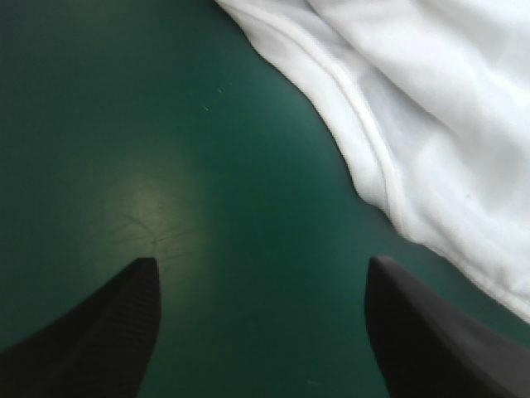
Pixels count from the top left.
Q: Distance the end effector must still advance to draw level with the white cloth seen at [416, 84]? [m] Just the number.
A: 0.112
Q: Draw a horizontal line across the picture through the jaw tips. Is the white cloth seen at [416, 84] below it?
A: no
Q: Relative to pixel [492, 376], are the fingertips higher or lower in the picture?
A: higher
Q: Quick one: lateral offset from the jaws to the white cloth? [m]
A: right 0.078
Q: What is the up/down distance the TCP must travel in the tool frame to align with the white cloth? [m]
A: up 0.042
